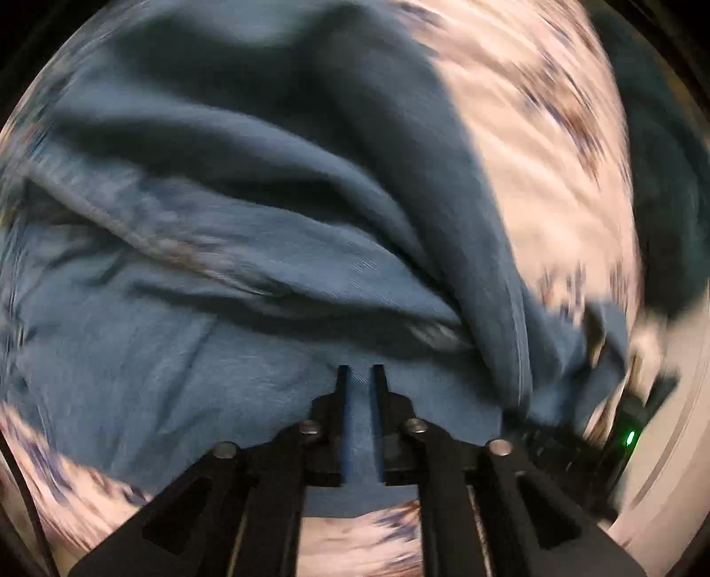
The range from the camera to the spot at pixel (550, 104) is 23.6 cm.
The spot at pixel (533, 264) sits 21.4 cm from the camera.
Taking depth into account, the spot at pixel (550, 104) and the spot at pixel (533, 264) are 26.9 cm apart.
